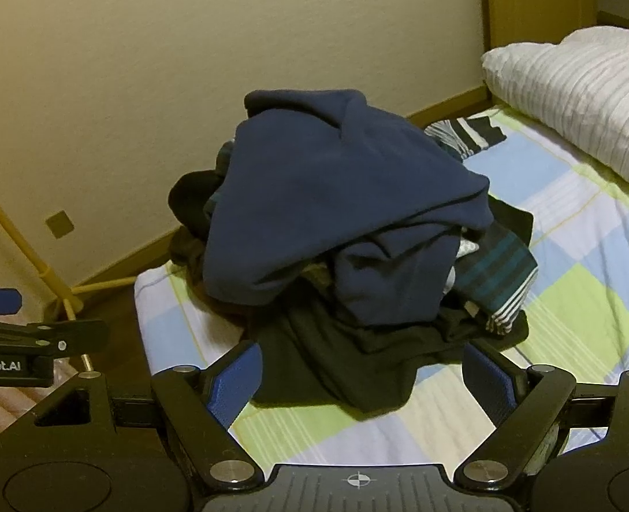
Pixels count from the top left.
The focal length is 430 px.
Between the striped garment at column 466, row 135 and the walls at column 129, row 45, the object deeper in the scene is the walls.
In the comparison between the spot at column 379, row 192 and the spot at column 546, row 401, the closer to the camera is the spot at column 546, row 401.
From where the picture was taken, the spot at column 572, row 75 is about 639 mm away.
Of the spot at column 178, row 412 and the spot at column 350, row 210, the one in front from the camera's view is the spot at column 178, row 412.
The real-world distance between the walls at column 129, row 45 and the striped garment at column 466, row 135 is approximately 1047 mm.
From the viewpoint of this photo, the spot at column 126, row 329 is 1423 mm away.
